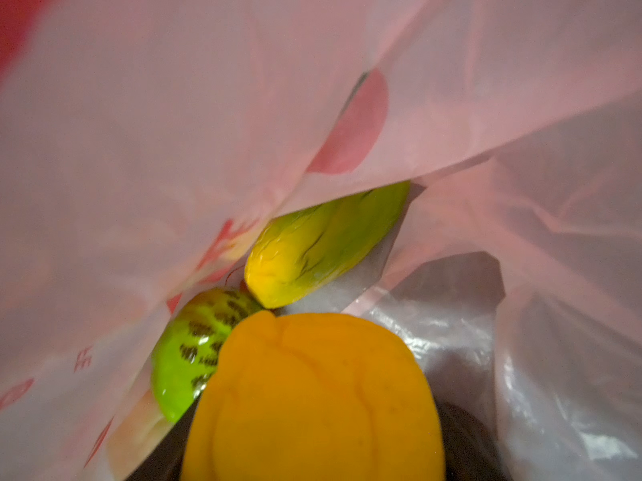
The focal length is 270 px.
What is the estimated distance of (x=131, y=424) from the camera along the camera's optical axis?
0.160m

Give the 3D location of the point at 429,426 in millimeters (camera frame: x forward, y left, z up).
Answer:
(68, -26, -43)

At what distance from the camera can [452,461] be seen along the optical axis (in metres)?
0.081

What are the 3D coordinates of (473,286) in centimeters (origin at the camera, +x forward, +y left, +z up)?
(16.3, -8.9, -2.5)

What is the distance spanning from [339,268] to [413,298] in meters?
0.054

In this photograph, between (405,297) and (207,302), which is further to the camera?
(405,297)

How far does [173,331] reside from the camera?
0.473 ft

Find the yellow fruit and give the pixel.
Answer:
(312, 400)

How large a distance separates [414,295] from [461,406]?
0.313 ft

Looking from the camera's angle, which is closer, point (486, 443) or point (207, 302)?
point (486, 443)

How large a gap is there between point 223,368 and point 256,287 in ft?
0.291

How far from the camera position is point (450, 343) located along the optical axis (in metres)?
0.165

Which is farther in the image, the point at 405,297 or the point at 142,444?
the point at 405,297

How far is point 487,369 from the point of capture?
15.8 cm

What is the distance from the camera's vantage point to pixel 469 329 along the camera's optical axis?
6.39 inches

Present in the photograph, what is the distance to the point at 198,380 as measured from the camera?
0.136m

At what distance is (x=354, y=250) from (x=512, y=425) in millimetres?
121

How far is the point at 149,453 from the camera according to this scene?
0.231 feet
